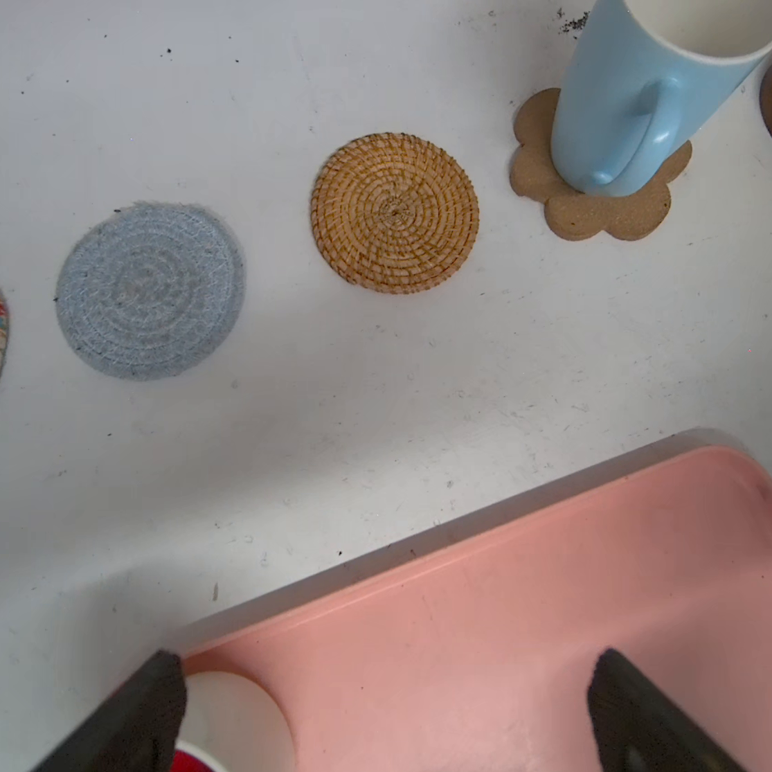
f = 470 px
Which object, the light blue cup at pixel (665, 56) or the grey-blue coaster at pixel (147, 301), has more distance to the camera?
Checking the light blue cup at pixel (665, 56) against the grey-blue coaster at pixel (147, 301), the farther from the camera turns out to be the grey-blue coaster.

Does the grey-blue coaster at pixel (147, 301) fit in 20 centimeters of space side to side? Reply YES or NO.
YES.

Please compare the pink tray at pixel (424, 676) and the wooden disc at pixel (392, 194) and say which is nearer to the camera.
For the pink tray at pixel (424, 676) versus the wooden disc at pixel (392, 194), closer to the camera is the pink tray.

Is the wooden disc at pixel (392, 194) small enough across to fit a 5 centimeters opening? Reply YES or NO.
NO.

